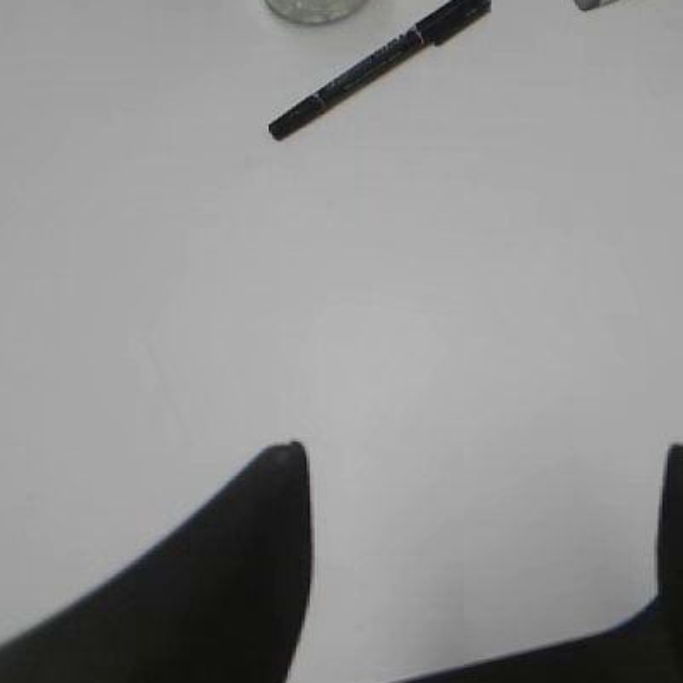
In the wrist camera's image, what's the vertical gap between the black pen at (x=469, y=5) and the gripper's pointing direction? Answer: Up 47 mm
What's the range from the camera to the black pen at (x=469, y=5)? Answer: Around 442 mm
